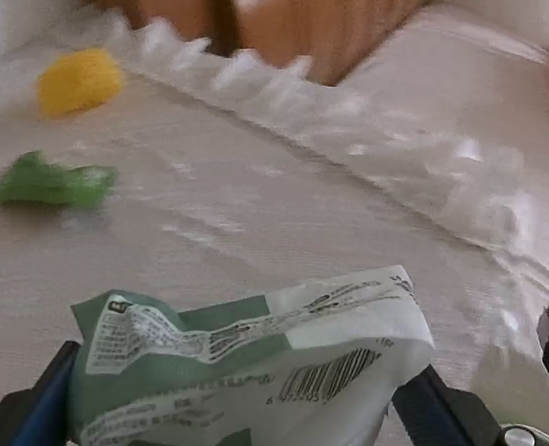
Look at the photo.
<question>What's the distance to the spot at 543,264 from the camera position? In centimeters, please. Leave out the unit.</question>
<answer>71.3</answer>
<question>How far apart, point to point, are the spot at 263,16 and the spot at 338,161? In centimeters, please. Leave out the unit.</question>
<answer>39.8</answer>
<question>Of the spot at 338,161 and the spot at 342,93, is the latter farther from the camera?</question>
<answer>Yes</answer>
